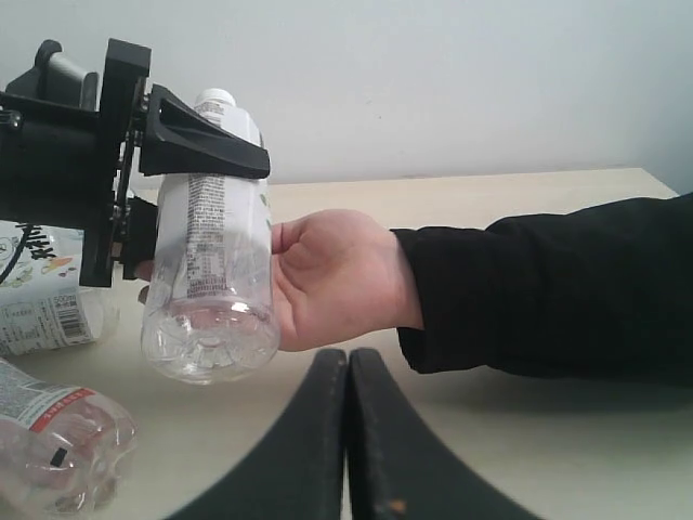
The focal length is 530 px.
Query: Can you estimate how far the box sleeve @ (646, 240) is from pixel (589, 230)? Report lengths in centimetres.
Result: not in frame
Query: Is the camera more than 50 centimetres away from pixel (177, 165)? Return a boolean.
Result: false
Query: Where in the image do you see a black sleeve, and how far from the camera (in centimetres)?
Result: (541, 287), 29.2 centimetres
